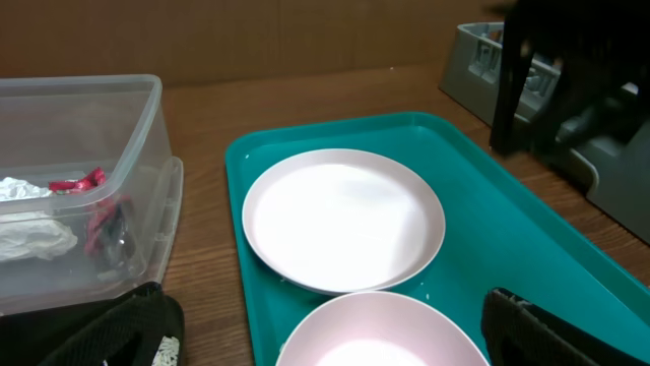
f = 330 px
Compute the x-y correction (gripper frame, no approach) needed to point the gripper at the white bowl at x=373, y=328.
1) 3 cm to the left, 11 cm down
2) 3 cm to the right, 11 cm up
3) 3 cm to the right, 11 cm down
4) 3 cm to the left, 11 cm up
3)

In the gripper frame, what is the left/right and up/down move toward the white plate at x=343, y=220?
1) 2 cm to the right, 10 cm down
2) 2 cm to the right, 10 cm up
1)

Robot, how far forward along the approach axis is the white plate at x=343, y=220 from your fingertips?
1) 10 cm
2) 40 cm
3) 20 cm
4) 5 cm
3)

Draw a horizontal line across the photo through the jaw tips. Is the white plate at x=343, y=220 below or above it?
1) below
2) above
2)

